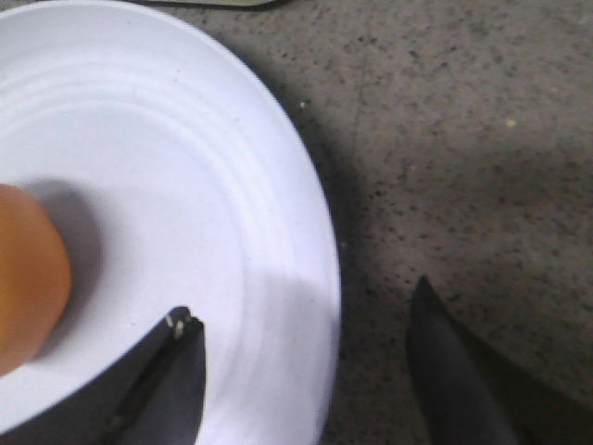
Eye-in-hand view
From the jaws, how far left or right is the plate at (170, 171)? Left 5.4 centimeters
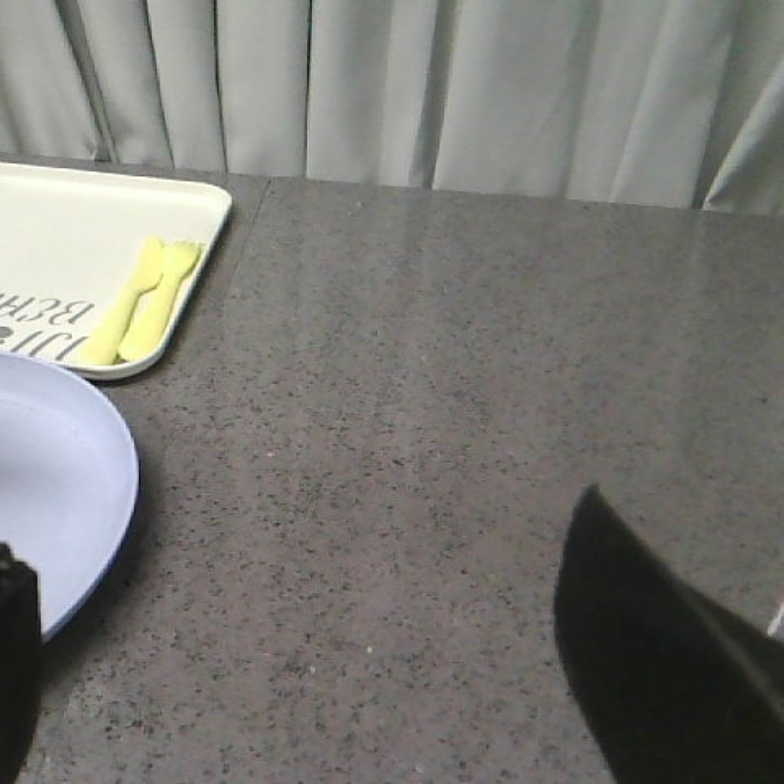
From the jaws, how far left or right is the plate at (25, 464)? Left 13.2 centimeters
